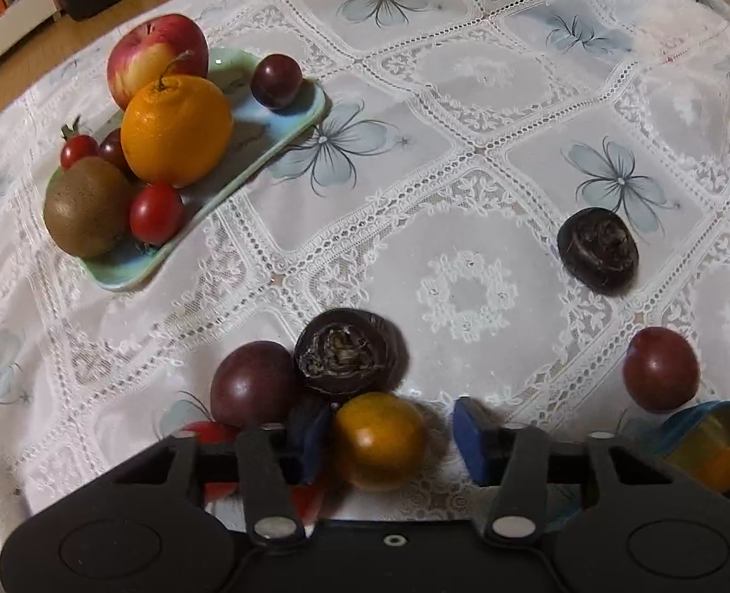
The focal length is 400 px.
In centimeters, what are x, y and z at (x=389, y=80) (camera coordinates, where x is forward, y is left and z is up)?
(25.1, -1.4, 15.0)

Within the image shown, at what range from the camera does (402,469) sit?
13.3 centimetres

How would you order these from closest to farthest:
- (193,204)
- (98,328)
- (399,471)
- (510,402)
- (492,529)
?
1. (492,529)
2. (399,471)
3. (510,402)
4. (98,328)
5. (193,204)

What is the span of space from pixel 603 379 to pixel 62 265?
0.310 meters

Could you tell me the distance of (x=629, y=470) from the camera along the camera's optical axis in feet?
0.234

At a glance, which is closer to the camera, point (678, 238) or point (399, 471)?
point (399, 471)

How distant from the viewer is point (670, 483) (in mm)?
59

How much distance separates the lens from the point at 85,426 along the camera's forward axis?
0.514 ft

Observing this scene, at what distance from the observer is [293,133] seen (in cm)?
23.0

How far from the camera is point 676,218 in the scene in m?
0.198

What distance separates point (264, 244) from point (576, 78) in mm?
266

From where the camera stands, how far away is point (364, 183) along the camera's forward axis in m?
0.214

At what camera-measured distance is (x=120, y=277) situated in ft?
0.656

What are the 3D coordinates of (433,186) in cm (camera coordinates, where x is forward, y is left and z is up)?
(20.7, -3.5, 5.9)

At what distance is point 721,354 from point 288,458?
22.7cm

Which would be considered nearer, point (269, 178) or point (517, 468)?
point (517, 468)

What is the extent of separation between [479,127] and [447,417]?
0.561 feet

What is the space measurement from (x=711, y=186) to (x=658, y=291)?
0.123 m

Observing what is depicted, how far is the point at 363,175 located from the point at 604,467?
7.32 inches

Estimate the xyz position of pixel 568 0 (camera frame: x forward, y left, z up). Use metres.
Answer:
(0.272, -0.185, 0.288)

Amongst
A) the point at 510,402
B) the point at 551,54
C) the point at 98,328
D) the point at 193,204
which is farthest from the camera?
the point at 551,54

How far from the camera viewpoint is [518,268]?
18.4 cm
